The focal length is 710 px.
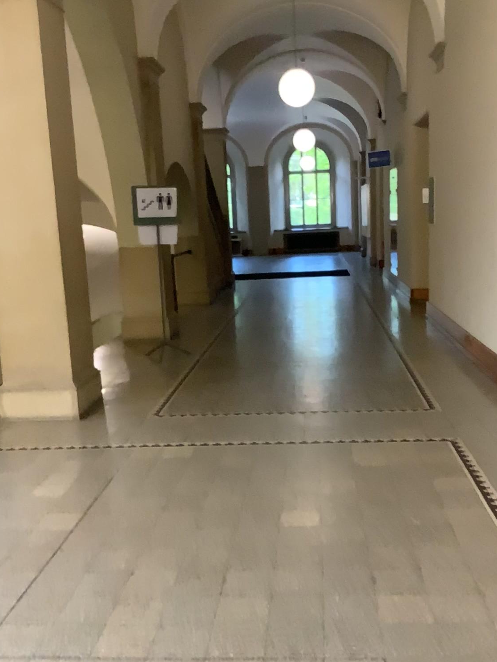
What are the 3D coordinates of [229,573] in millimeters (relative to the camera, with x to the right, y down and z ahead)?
(-77, 1000, 2952)

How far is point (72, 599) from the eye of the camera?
2.80 m

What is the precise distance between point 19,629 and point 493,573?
6.02 feet

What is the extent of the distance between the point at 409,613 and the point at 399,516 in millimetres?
830

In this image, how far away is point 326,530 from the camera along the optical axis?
3304 mm

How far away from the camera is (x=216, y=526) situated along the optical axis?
341 centimetres

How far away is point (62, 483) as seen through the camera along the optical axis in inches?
160

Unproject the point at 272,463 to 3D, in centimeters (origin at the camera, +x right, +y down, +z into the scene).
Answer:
(15, 78, 424)

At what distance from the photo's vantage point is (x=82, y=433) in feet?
16.5

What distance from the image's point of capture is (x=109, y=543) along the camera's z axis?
3.28 m

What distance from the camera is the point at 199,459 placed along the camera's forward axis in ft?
14.3

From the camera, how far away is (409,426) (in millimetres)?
4700

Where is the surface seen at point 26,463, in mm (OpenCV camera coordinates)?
(-1368, 814, 4431)

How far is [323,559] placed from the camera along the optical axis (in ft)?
9.91
